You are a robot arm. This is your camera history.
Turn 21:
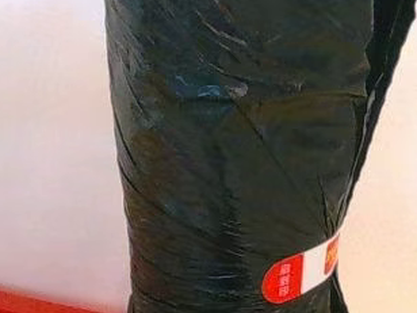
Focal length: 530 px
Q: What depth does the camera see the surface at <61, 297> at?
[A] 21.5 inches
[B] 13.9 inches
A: B
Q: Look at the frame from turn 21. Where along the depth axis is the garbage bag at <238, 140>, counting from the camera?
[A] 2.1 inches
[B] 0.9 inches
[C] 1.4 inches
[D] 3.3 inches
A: D
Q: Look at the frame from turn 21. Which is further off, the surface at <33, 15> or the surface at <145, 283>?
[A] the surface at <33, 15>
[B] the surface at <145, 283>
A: A
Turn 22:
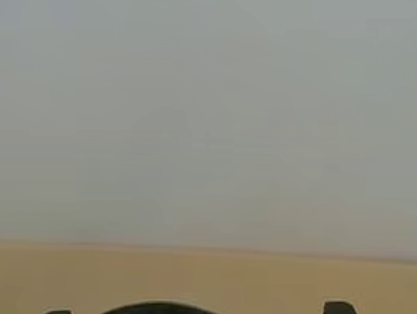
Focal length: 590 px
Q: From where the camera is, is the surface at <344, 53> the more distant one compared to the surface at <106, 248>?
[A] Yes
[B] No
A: B
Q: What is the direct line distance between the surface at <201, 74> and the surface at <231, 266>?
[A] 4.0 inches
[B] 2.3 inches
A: A
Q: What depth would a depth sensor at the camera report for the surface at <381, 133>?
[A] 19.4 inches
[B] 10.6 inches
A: B
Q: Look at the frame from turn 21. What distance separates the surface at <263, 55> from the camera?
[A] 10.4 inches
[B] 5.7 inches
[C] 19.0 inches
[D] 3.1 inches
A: D
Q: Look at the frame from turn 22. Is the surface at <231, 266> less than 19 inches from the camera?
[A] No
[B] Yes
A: B
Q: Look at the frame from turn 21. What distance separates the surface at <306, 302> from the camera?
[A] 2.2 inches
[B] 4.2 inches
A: B
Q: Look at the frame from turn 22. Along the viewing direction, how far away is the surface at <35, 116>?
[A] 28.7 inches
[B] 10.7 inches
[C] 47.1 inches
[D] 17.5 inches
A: B
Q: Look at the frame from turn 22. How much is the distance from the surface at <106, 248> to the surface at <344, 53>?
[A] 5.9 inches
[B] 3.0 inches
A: A
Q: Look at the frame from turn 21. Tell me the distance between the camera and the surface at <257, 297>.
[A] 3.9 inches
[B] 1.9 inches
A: A
